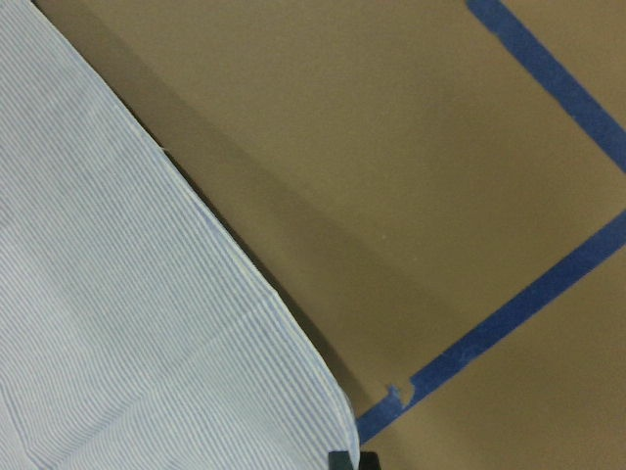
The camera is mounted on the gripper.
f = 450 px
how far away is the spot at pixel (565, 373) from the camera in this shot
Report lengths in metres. 0.176 metres
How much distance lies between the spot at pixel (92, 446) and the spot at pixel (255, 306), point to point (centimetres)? 11.0 centimetres
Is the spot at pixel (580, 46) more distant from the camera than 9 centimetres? yes
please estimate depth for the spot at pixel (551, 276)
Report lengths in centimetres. 17.4 centimetres
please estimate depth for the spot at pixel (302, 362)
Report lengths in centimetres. 18.6 centimetres
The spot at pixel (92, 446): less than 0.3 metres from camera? yes
